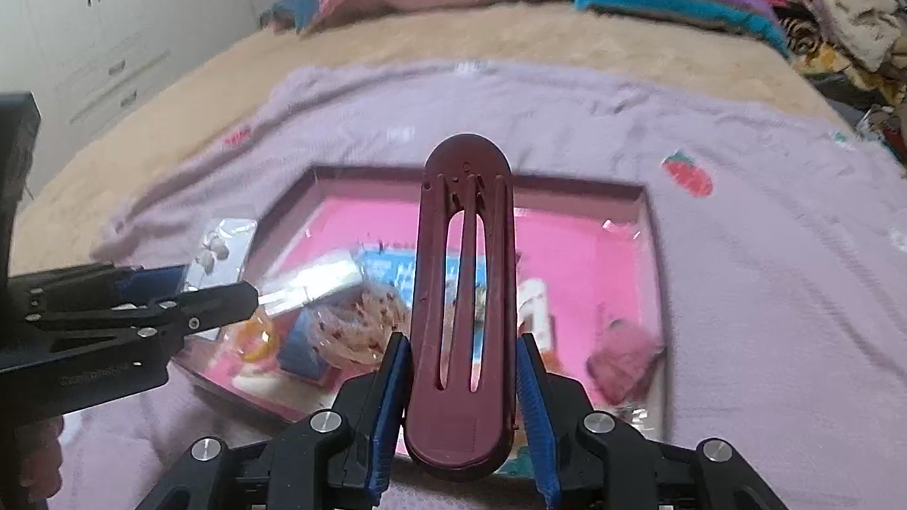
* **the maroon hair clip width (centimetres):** 2.9
